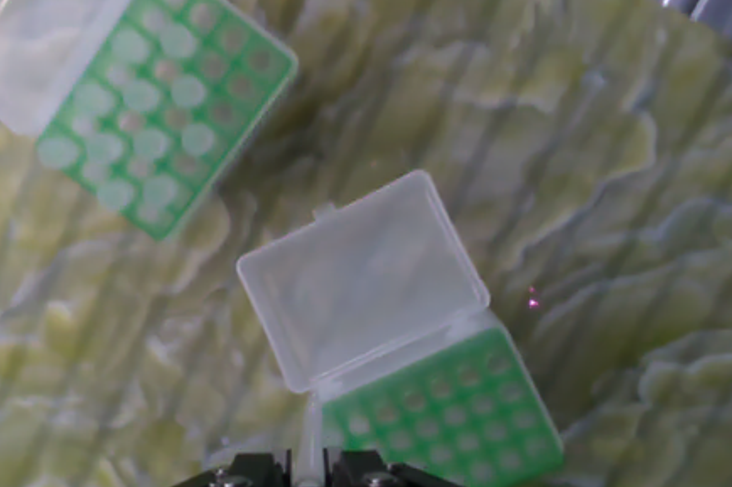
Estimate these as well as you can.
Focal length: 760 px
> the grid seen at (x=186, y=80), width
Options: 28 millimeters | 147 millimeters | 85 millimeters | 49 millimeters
85 millimeters
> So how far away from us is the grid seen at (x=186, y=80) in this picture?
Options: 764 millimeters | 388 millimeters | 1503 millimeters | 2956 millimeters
388 millimeters
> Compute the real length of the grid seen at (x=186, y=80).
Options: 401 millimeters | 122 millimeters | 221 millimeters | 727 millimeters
122 millimeters
